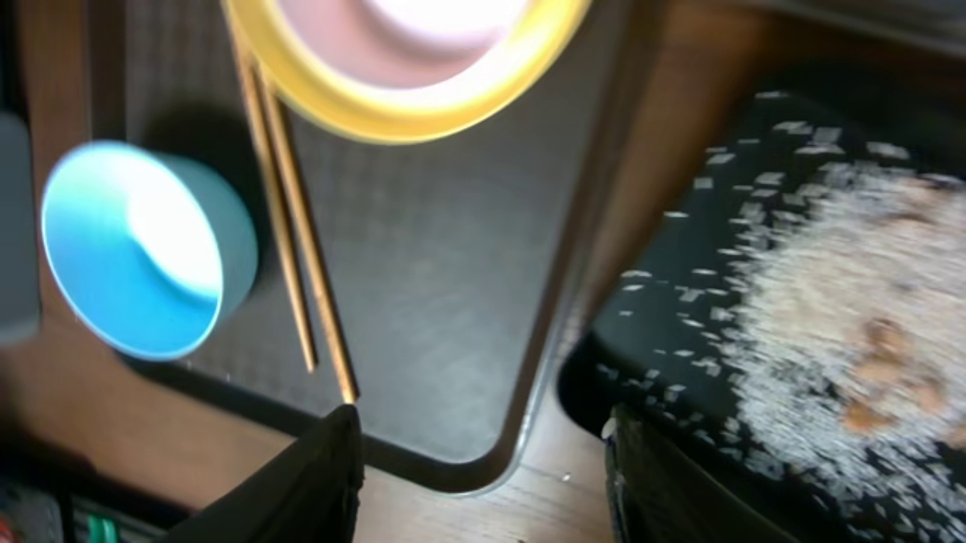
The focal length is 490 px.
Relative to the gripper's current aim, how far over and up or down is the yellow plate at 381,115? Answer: The move is 51 millimetres left and 39 millimetres up.
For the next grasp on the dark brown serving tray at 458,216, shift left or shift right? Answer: My answer: left.
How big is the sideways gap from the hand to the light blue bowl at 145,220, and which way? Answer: Approximately 215 millimetres left.
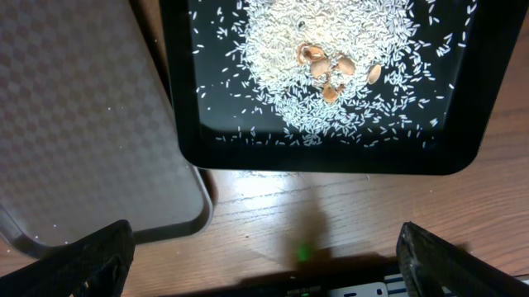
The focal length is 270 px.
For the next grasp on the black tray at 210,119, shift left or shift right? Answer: My answer: left.
